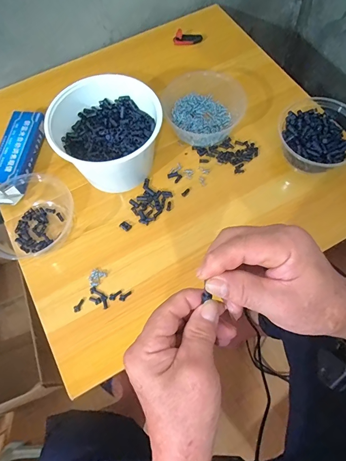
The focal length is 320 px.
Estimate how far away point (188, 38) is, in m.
0.659
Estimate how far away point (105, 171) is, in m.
0.460
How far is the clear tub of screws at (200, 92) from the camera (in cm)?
56.4
